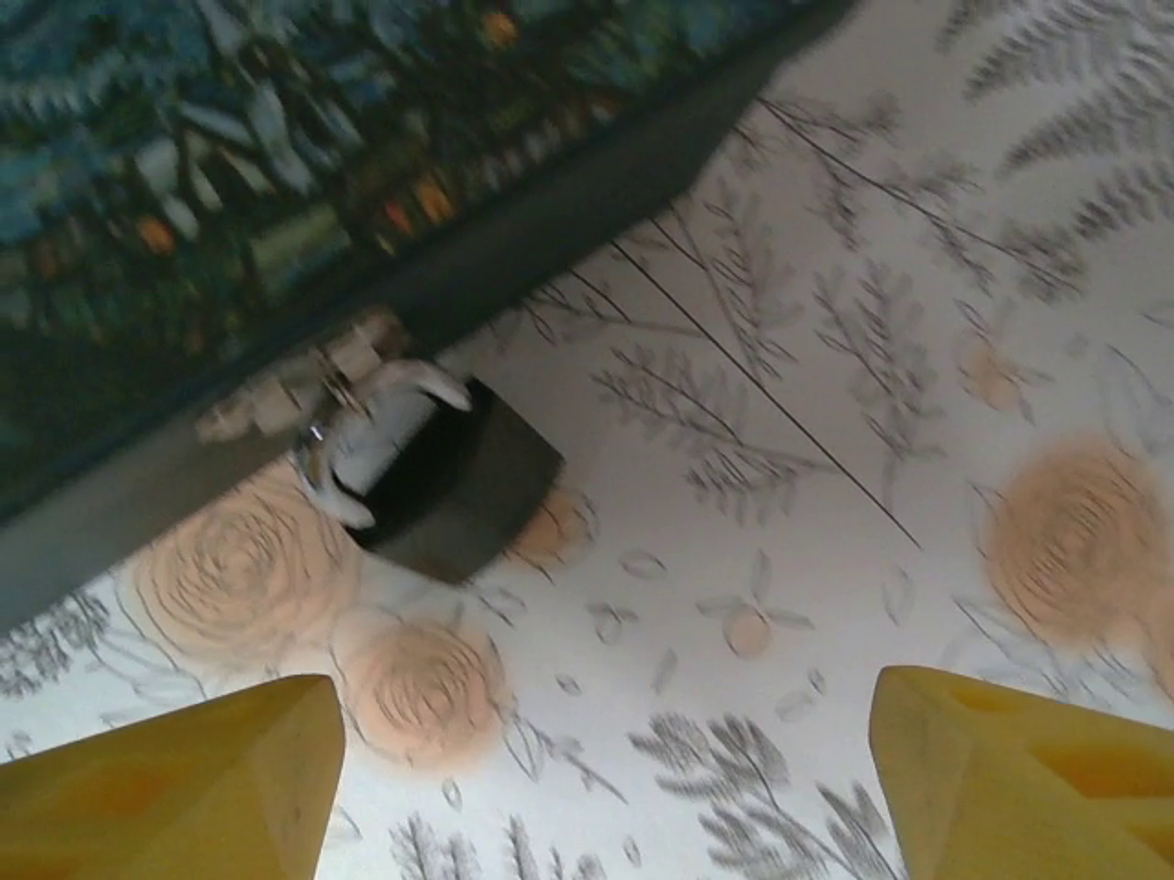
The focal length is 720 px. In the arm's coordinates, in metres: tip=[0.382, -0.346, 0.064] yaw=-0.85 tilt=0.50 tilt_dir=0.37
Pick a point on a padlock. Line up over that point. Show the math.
Padlock: at (408, 462)
Spot straight below the gripper: (561, 620)
Error right in the image ~ -0.027 m
Error up in the image ~ 0.032 m
Image right, in the arm's axes = (cos(yaw), sin(yaw)) = (cos(-0.85), sin(-0.85)) = (0.660, -0.751)
Image up, in the arm's axes = (-sin(yaw), cos(yaw)) = (0.751, 0.660)
Move = error right * image right + error up * image up = -0.027 * (0.660, -0.751) + 0.032 * (0.751, 0.660) = (0.006, 0.041) m
Target = tip + move = (0.382, -0.346) + (0.006, 0.041) = (0.388, -0.305) m
Length of the move = sqrt(0.006**2 + 0.041**2) = 0.041 m
Already lined up (within 0.02 m)? 0.041 >= 0.02, so no
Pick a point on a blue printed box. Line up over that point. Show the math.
Blue printed box: at (221, 167)
Spot straight below the gripper: (561, 620)
Error right in the image ~ -0.038 m
Error up in the image ~ 0.058 m
Image right, in the arm's axes = (cos(yaw), sin(yaw)) = (cos(-0.85), sin(-0.85)) = (0.660, -0.751)
Image up, in the arm's axes = (-sin(yaw), cos(yaw)) = (0.751, 0.660)
Move = error right * image right + error up * image up = -0.038 * (0.660, -0.751) + 0.058 * (0.751, 0.660) = (0.018, 0.067) m
Target = tip + move = (0.382, -0.346) + (0.018, 0.067) = (0.400, -0.279) m
Length of the move = sqrt(0.018**2 + 0.067**2) = 0.069 m
Already lined up (within 0.02 m)? 0.069 >= 0.02, so no
